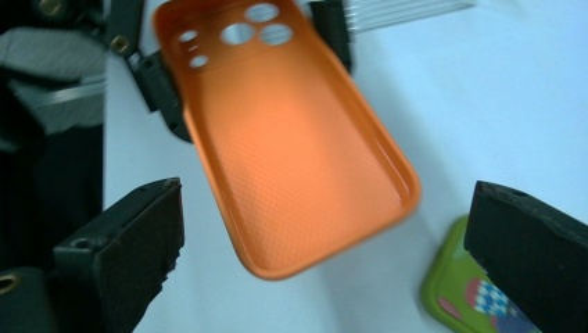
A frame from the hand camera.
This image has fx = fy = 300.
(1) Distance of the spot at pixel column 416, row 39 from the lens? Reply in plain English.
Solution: Its depth is about 11.7 in.
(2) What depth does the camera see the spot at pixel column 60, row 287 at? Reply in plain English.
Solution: It's 2.1 in away.
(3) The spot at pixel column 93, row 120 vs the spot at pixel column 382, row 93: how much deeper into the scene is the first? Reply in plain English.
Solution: It's 27.8 in deeper.
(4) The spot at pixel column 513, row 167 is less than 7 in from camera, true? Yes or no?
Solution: No.
